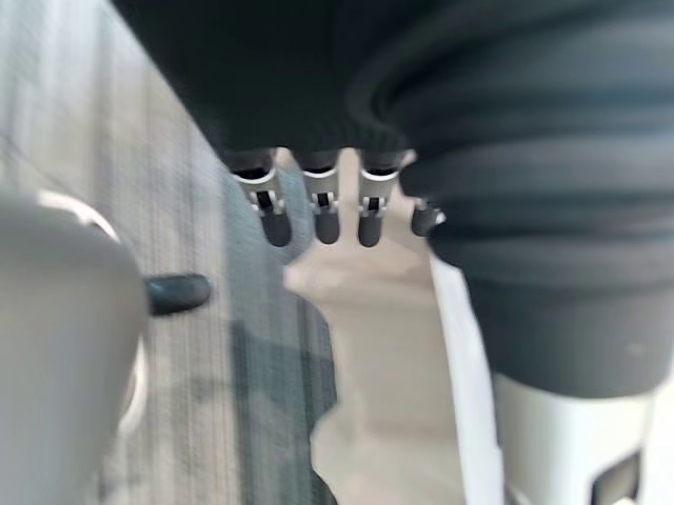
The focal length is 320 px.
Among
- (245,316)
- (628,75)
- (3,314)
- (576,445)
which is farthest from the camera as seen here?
(245,316)

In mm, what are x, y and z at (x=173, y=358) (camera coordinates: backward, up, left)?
(-534, -160, 289)

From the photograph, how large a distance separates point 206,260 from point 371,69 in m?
0.57

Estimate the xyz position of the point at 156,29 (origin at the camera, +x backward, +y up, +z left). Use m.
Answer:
(-0.061, 0.044, 0.036)

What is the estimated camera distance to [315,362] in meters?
0.62

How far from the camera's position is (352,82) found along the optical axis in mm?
66

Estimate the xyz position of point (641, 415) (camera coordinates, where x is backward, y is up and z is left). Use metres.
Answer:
(-0.064, -0.031, -0.060)

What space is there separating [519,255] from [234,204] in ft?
2.01

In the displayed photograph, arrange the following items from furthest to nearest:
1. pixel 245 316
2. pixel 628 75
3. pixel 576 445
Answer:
pixel 245 316, pixel 576 445, pixel 628 75

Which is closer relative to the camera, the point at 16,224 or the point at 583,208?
the point at 583,208

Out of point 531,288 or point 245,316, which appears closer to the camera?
point 531,288

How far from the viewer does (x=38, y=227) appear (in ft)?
0.52

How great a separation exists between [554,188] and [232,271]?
1.935ft

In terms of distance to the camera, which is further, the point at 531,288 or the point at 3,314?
the point at 3,314

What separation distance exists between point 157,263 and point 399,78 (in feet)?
1.91

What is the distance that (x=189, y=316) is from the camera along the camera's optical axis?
21.75 inches

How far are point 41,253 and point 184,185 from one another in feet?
1.53

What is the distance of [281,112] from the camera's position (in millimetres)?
81

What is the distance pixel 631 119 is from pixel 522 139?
0.01 meters

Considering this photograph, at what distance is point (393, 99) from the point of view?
64mm

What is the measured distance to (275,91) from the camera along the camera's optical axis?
0.07 meters

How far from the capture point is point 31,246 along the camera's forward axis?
150 mm

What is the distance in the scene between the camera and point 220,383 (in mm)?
555
